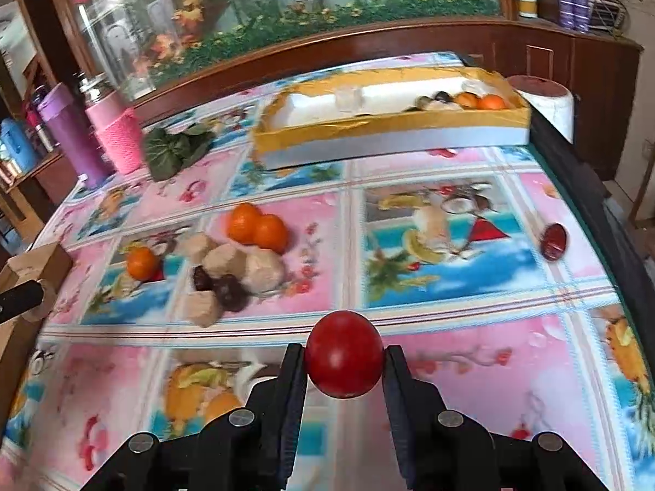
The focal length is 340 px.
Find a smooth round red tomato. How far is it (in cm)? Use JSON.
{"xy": [344, 356], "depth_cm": 10.8}
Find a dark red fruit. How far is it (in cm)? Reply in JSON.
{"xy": [554, 240], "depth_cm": 19.4}
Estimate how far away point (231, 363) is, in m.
0.21
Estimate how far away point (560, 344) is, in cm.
16.4
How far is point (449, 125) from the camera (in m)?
0.29
